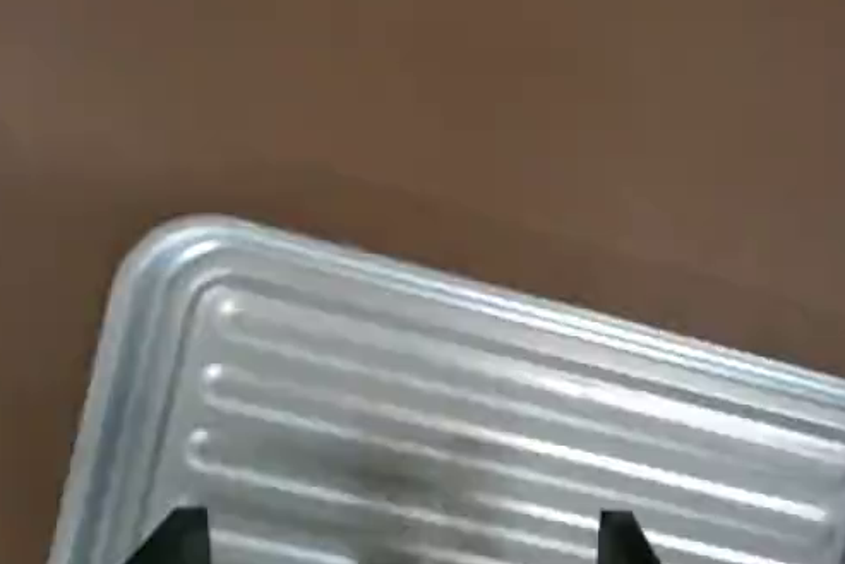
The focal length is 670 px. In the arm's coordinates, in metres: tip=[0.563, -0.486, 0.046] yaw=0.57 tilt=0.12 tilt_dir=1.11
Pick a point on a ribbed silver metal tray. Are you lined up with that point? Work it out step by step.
Ribbed silver metal tray: at (647, 441)
Spot straight below the gripper: (403, 460)
Error right in the image: about 0.077 m
Error up in the image: about 0.003 m
Image right, in the arm's axes = (cos(yaw), sin(yaw)) = (cos(0.57), sin(0.57)) = (0.842, 0.540)
Image up, in the arm's axes = (-sin(yaw), cos(yaw)) = (-0.540, 0.842)
Move = error right * image right + error up * image up = 0.077 * (0.842, 0.540) + 0.003 * (-0.540, 0.842) = (0.063, 0.044) m
Goal = tip + move = (0.563, -0.486) + (0.063, 0.044) = (0.626, -0.442) m
Distance to move = sqrt(0.063^2 + 0.044^2) = 0.077 m
Lined up (within 0.02 m)? 0.077 >= 0.02, so no
